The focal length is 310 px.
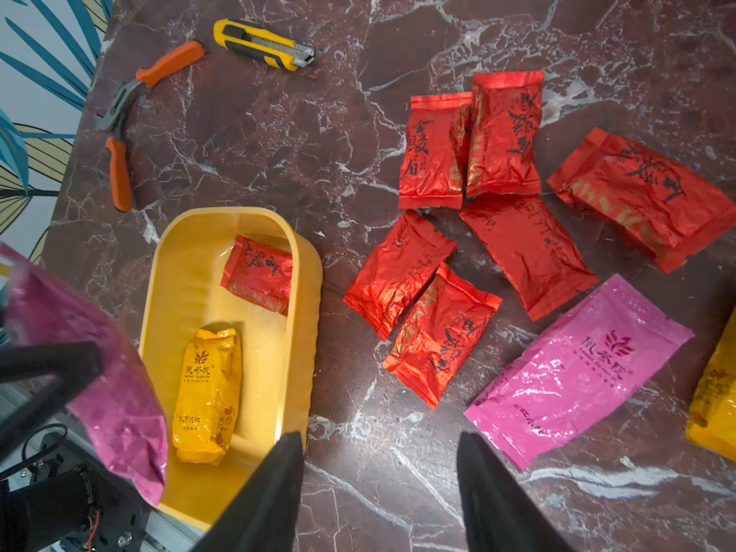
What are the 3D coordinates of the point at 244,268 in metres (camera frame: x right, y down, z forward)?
(-0.121, -0.007, 0.308)

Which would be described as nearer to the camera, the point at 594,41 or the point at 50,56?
the point at 594,41

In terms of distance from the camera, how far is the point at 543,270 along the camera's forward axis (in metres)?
0.23

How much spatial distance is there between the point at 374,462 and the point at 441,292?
0.15 metres

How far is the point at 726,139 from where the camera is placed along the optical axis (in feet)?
0.69

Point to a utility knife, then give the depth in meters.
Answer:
(262, 42), 0.359 meters

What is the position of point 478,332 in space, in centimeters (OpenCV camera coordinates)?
(8.3, 3.9, 23.1)

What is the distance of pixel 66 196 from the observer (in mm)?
488

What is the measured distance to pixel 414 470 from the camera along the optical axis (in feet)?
0.86

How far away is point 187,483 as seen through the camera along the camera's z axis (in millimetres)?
290

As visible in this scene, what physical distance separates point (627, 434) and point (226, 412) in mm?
332

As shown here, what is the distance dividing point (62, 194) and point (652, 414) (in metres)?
0.75

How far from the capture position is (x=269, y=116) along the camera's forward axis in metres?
0.36

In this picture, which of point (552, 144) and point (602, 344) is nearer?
point (602, 344)

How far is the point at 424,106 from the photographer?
0.917 feet

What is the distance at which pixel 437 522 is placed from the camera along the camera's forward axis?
0.827 ft

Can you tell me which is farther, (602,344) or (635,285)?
(635,285)

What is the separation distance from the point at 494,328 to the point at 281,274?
195 millimetres
